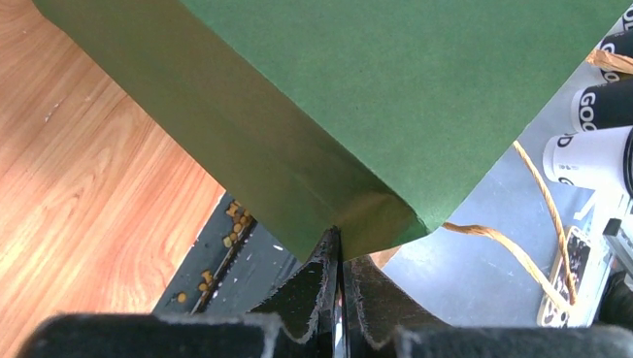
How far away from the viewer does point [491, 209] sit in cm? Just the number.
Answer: 48.1
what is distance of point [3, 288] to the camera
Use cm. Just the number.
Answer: 25.5
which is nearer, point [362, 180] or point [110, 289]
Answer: point [362, 180]
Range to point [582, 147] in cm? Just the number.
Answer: 48.1
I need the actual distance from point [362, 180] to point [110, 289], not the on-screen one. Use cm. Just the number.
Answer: 24.7
